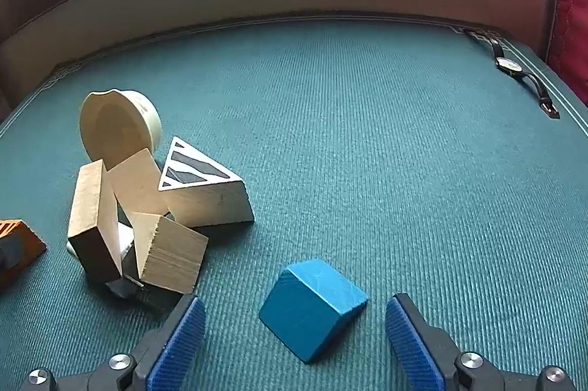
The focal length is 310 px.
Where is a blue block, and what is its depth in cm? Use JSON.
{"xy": [313, 310], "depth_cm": 11.1}
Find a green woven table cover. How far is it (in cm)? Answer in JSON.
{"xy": [372, 143], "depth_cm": 18.7}
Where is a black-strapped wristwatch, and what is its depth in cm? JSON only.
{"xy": [516, 72], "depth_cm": 23.9}
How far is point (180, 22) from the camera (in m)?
0.381
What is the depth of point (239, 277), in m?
0.139
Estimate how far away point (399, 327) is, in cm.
10.2
